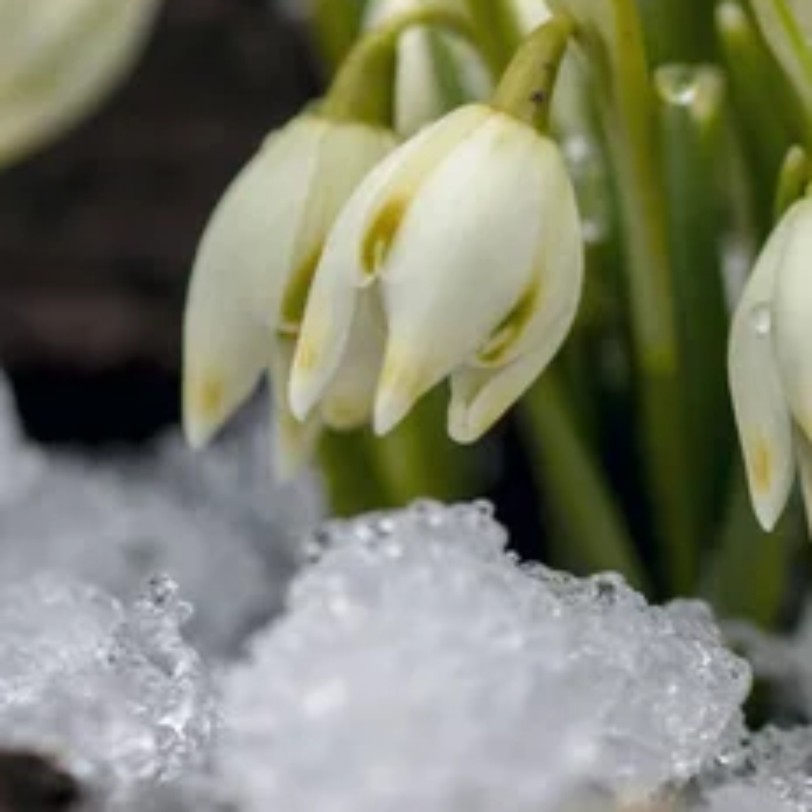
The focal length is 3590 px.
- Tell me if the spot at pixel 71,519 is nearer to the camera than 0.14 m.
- no
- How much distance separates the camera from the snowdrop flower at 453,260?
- ~0.222 m
